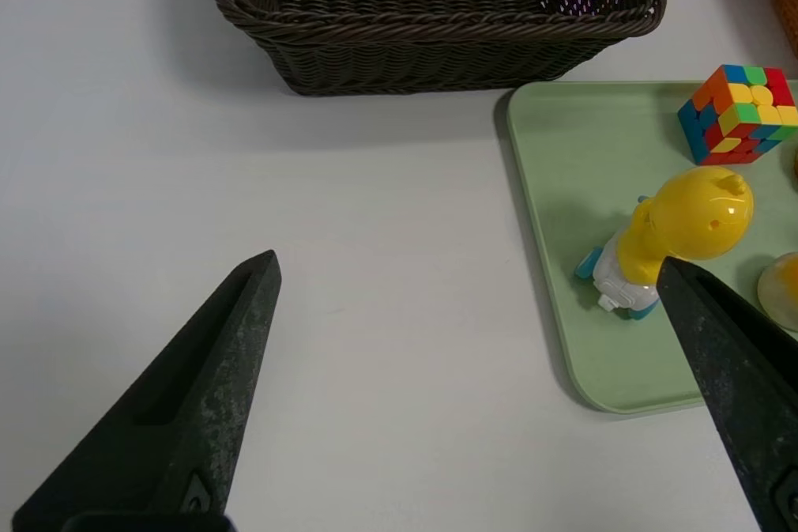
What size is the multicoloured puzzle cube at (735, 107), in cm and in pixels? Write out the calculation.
Physical size ~ 8.3 cm
Opposite edges: (720, 66), (754, 159)
Apparent size = sqrt((754 - 720)**2 + (159 - 66)**2) = 99 px
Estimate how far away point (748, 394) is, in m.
0.09
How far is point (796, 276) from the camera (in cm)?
35.8
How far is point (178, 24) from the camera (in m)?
0.40
